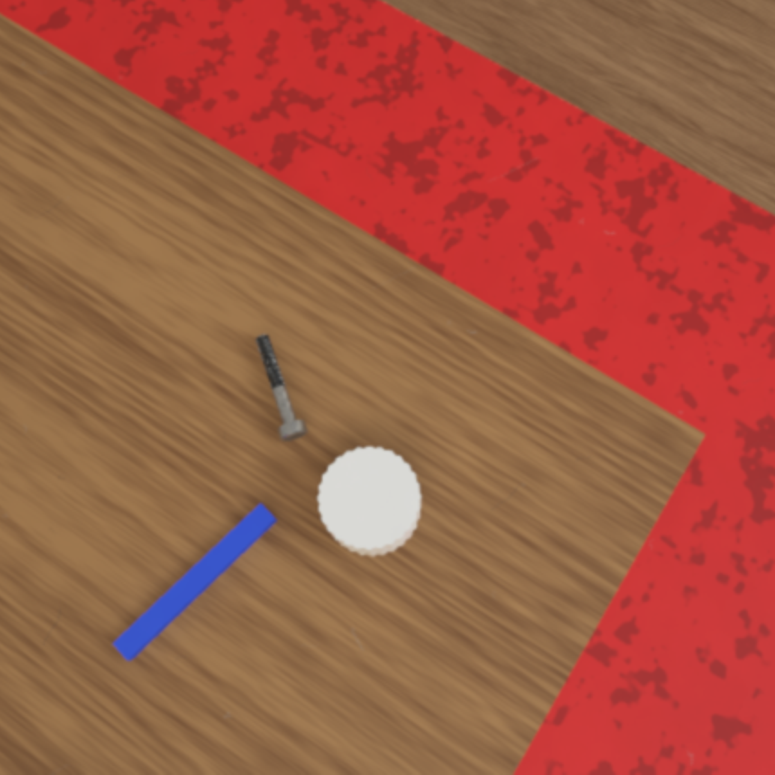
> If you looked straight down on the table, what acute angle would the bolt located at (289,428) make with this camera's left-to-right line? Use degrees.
approximately 71 deg
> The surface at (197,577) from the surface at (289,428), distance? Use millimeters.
approximately 66 mm
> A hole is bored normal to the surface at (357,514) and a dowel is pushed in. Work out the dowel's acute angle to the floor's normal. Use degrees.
approximately 0 deg
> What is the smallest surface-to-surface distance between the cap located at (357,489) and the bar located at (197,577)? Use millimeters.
approximately 19 mm
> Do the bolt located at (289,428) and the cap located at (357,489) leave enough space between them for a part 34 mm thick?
no
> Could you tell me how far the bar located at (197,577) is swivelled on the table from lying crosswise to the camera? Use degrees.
approximately 44 deg
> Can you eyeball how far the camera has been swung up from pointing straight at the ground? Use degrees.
approximately 15 deg
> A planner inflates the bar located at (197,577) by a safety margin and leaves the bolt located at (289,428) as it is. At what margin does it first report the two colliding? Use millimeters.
approximately 26 mm
